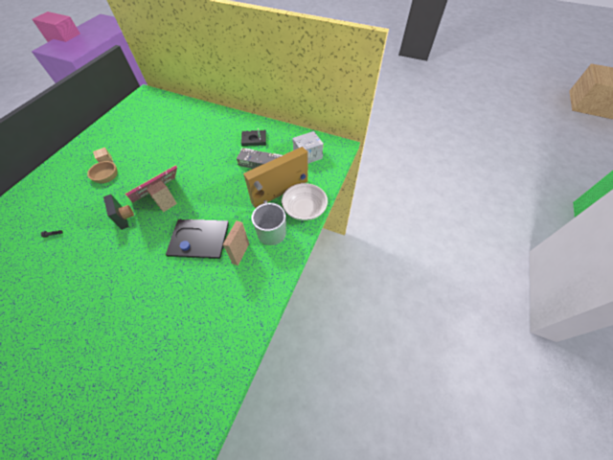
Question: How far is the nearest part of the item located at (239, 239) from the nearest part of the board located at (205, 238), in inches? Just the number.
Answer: 1.5

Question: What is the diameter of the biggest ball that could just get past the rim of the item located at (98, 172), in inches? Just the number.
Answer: 3.0

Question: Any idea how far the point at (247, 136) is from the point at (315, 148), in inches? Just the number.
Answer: 10.5

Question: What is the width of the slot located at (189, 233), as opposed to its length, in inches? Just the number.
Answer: 1.6

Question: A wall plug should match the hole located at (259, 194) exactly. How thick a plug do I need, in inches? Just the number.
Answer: 1.3

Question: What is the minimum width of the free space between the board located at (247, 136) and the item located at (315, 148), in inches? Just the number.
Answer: 4.1

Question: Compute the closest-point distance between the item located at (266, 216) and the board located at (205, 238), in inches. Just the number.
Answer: 3.5

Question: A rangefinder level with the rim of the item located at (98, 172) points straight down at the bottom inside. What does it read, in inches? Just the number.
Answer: 0.8

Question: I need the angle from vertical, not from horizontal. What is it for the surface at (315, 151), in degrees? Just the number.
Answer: 1

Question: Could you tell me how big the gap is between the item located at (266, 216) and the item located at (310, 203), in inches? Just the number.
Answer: 0.8

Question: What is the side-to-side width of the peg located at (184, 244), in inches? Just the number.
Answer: 1.0

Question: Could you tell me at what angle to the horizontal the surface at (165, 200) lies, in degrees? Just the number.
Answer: 90

